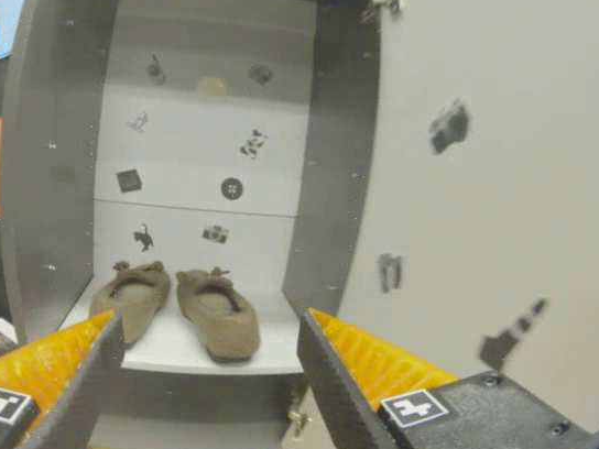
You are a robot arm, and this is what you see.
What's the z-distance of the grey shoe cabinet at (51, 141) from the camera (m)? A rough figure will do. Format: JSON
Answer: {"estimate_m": 0.31}
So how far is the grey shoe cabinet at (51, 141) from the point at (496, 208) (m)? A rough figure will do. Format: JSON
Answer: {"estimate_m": 0.41}
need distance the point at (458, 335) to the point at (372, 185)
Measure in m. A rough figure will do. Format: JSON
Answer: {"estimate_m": 0.19}
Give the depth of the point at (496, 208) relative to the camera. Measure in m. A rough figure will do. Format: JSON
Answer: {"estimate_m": 0.19}
